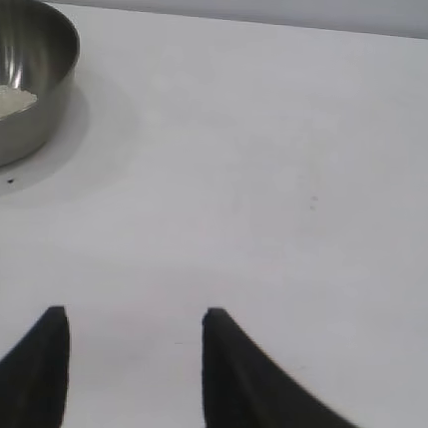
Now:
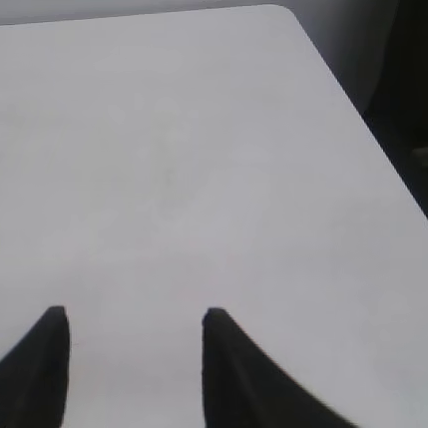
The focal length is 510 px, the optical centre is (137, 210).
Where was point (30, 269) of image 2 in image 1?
[151, 257]
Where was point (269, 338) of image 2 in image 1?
[380, 404]
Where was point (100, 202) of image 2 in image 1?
[233, 210]
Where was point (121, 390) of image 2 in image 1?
hidden
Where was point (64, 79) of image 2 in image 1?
[227, 81]
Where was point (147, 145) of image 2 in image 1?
[296, 166]
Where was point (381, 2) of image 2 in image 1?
out of view
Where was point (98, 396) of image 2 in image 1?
[187, 400]
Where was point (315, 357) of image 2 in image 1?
out of view
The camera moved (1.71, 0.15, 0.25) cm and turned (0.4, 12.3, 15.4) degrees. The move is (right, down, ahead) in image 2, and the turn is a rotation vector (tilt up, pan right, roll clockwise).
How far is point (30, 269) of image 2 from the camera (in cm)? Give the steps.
In image 1: (151, 257)
Lens distortion: small
With the camera's turn undone = (151, 257) rotated by (-0.4, -12.3, -15.4) degrees = (54, 271)
Parallax in x = 54 − 30 = 24 px
Pixels from centre = 54 − 137 = -83 px
Depth = (focal length × move right − pixels from centre × move ahead) ÷ parallax = (510 × 1.71 − (-83) × 0.25) ÷ 24 = (872.1 − (-20.75)) ÷ 24 = 892.85 ÷ 24 = 37.2 cm
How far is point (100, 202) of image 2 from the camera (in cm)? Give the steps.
In image 1: (233, 210)
Lens distortion: small
With the camera's turn undone = (233, 210) rotated by (-0.4, -12.3, -15.4) degrees = (121, 203)
Parallax in x = 121 − 100 = 21 px
Pixels from centre = 121 − 137 = -16 px
Depth = (focal length × move right − pixels from centre × move ahead) ÷ parallax = (510 × 1.71 − (-16) × 0.25) ÷ 21 = (872.1 − (-4)) ÷ 21 = 876.1 ÷ 21 = 41.7 cm
